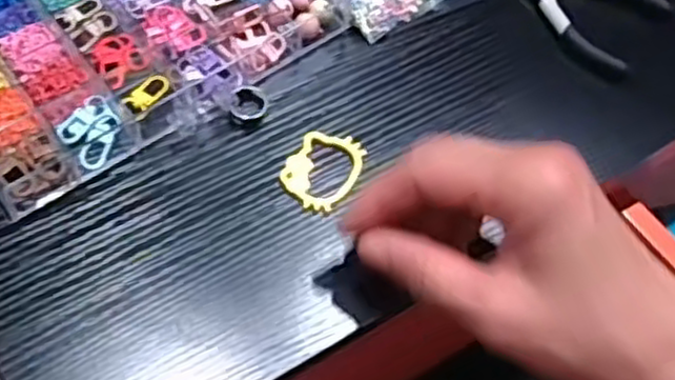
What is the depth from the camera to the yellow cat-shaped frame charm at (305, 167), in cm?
37.4
